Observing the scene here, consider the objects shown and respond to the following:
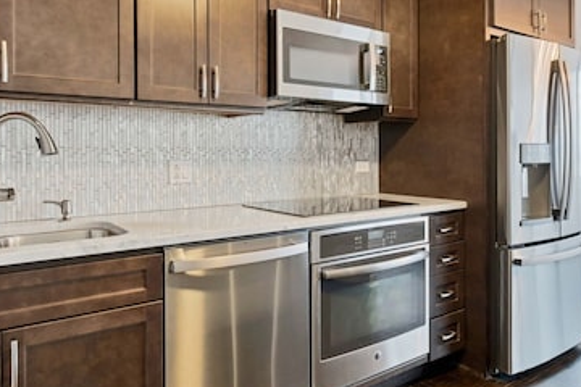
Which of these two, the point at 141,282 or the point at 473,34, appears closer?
the point at 141,282

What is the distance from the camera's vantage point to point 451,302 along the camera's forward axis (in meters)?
2.74

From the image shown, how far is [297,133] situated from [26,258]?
5.83ft

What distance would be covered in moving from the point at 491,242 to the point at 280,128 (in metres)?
1.38

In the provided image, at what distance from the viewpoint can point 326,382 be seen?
87.4 inches

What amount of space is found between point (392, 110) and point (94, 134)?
5.54 ft

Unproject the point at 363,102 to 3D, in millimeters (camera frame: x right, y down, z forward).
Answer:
(416, -526, 2573)

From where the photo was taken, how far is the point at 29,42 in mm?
1667

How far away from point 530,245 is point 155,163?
2129mm

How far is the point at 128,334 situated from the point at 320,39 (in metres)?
1.65

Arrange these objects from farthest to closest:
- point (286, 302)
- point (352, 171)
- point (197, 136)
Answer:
point (352, 171)
point (197, 136)
point (286, 302)

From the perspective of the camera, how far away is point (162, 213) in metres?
2.29

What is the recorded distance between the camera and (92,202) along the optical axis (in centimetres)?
217

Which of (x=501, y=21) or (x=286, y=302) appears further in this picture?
(x=501, y=21)

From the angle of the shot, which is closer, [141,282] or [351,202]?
[141,282]

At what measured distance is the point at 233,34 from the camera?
2.14 meters

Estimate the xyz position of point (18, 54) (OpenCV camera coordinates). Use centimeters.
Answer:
(-100, -52, 165)

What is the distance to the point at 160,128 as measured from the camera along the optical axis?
235 cm

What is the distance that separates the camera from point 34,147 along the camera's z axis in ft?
6.59

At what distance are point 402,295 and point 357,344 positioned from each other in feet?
1.18

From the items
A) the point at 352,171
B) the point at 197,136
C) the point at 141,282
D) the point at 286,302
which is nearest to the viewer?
the point at 141,282

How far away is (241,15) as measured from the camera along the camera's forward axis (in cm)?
215

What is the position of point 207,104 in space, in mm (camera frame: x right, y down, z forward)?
(-390, -426, 2126)
